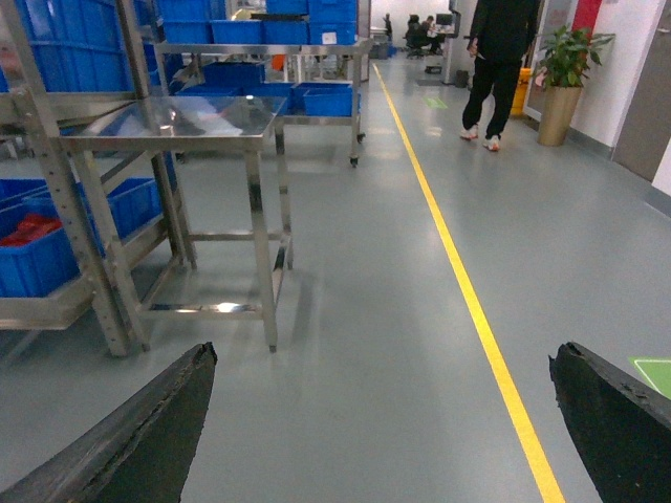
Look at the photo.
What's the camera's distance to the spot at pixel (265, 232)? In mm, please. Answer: The camera is 1256mm from the spot at pixel (265, 232).
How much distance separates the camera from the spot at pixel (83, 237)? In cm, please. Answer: About 121.5cm from the camera.
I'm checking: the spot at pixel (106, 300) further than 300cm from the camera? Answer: no
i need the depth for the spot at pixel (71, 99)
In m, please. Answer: It's about 1.243m away.
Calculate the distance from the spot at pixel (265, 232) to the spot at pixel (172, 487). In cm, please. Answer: I'd say 119.8cm.
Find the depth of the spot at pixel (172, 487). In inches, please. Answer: It's roughly 3.2in from the lens.
